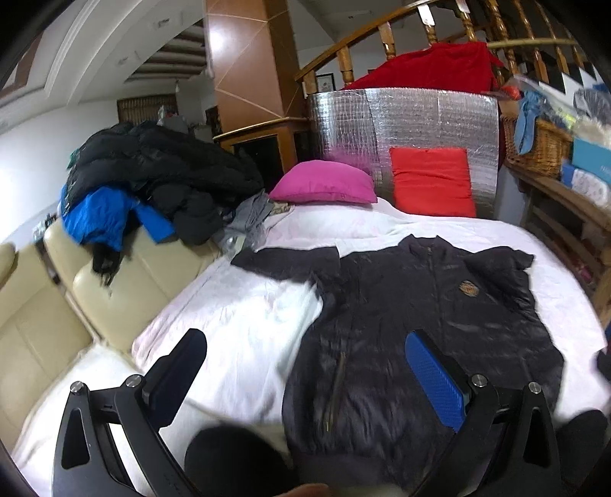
Judge whether the point at (364, 125) lies more than 200 cm away from the camera.
Options: Yes | No
-> No
Judge whether the point at (305, 157) lies more than 200 cm away from the camera.
Options: Yes | No
-> No
Judge whether the point at (309, 169) lies more than 70 cm away from the camera.
Options: Yes | No
-> Yes
Judge whether the point at (360, 331) lies more than 30 cm away from the camera.
Options: No | Yes
-> Yes
Judge whether the point at (464, 258) lies more than 100 cm away from the camera.
Options: No | Yes
-> No
